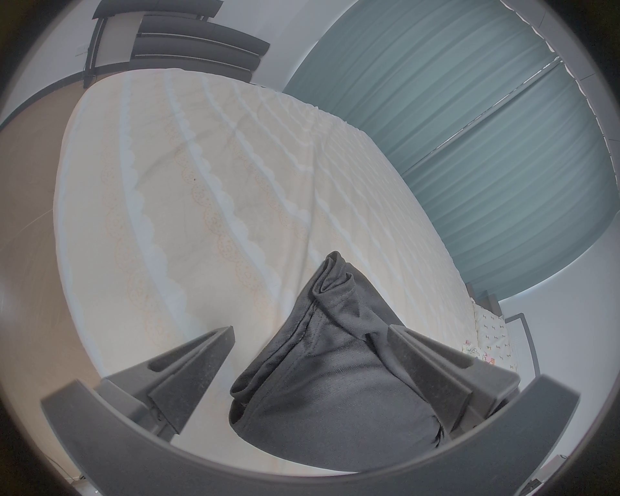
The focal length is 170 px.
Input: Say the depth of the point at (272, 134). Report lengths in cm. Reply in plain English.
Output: In this image, the depth of the point at (272, 134) is roughly 27.0 cm.
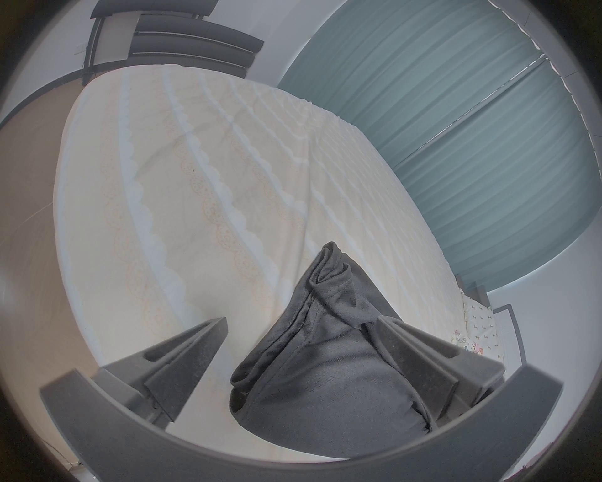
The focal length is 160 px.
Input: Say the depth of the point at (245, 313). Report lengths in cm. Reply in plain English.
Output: In this image, the depth of the point at (245, 313) is roughly 11.7 cm.
